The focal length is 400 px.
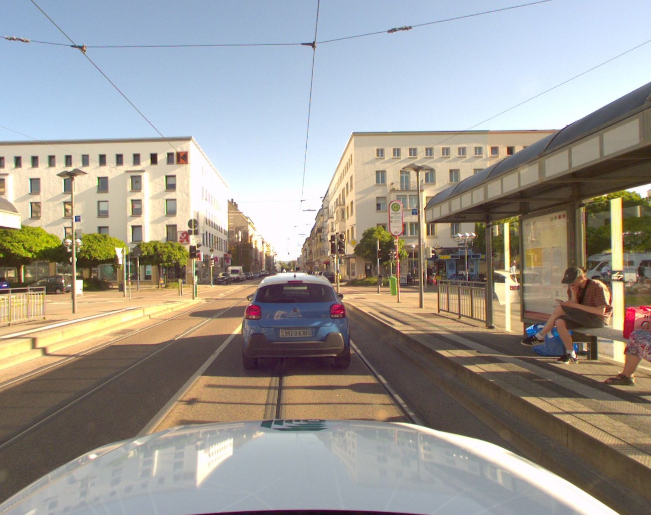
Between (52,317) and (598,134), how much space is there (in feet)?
44.0

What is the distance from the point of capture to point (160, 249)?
37110mm

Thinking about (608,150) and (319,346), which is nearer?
(608,150)

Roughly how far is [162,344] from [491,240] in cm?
737

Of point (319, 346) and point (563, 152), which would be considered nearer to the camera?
point (563, 152)

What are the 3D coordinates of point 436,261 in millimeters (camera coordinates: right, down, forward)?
(11279, 486, 42741)

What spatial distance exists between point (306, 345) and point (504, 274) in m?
4.51

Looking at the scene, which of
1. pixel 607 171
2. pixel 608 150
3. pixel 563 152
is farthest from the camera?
pixel 607 171

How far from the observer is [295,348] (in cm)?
580

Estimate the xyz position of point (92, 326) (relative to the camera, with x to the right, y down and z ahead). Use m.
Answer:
(-5.85, 1.69, 9.33)

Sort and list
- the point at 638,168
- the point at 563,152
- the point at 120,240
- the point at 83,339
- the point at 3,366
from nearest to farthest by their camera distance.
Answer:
the point at 563,152
the point at 638,168
the point at 3,366
the point at 83,339
the point at 120,240

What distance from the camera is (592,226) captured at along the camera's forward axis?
130 feet

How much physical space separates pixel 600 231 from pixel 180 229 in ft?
143

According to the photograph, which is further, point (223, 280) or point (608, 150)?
point (223, 280)

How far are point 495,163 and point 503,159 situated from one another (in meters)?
0.29

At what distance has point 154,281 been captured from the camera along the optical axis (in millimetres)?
46444

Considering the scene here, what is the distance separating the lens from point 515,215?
7.88 m

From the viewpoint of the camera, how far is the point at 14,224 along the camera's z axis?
303 inches

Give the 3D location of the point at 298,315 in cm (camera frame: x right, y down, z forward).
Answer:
(-43, 86, 588)

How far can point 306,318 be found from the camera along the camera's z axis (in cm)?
591

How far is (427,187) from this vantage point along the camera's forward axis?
1963 inches

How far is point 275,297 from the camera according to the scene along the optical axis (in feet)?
19.7

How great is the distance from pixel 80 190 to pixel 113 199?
14.0 feet
